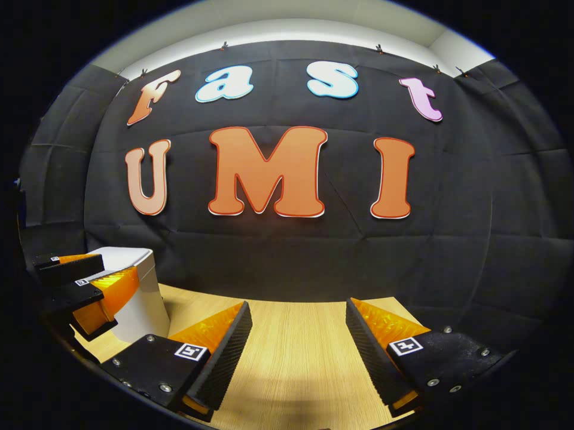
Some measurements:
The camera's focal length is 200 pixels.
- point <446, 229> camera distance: 59.6 centimetres
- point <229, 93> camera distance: 54.3 centimetres
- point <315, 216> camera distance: 60.0 centimetres
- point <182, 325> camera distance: 45.5 centimetres
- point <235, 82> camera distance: 53.7 centimetres
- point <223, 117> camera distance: 55.1 centimetres
